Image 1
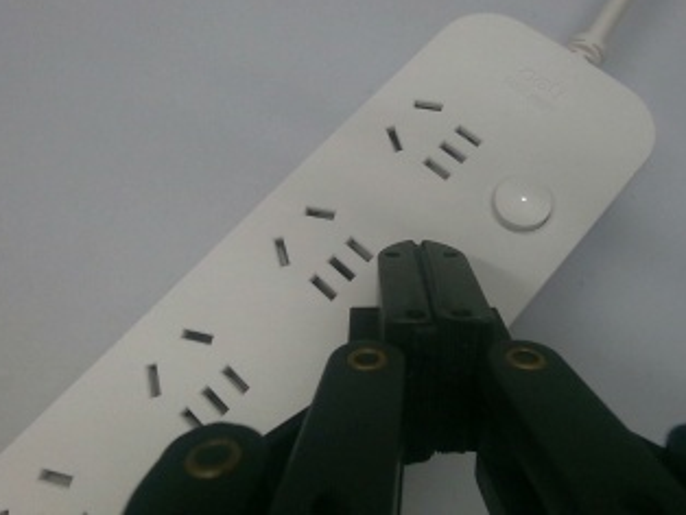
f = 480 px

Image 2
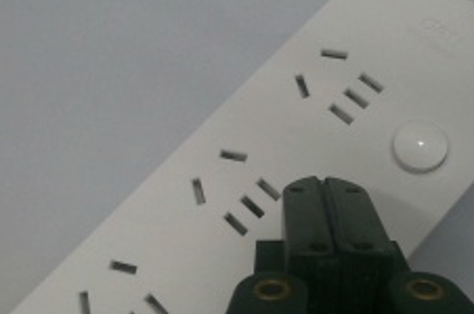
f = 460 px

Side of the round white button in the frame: right.
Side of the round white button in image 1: right.
